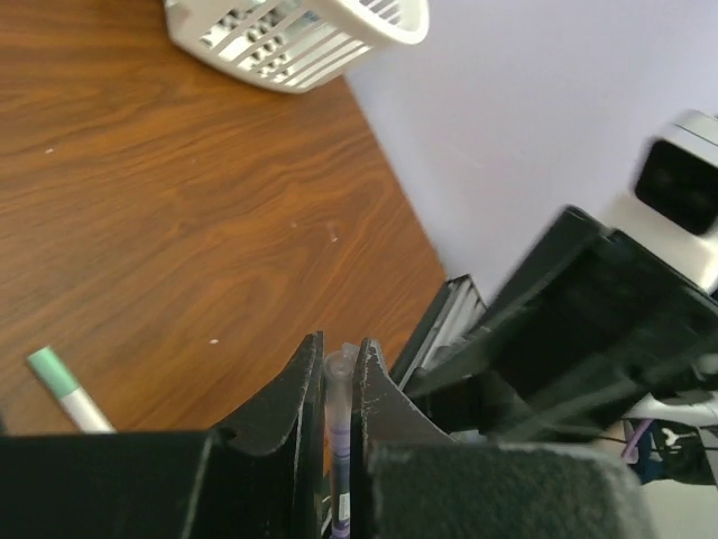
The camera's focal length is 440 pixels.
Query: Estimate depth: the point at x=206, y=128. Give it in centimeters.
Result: 41.0 centimeters or so.
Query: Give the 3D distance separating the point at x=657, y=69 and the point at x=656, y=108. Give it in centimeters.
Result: Straight line: 4.7 centimeters.
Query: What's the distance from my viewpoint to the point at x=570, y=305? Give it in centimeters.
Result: 22.1 centimeters from the camera.
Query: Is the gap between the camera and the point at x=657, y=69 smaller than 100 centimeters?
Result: yes
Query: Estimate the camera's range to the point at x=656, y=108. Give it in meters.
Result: It's roughly 0.563 meters from the lens.
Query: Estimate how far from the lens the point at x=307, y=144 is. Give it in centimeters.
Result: Maybe 53.1 centimeters.
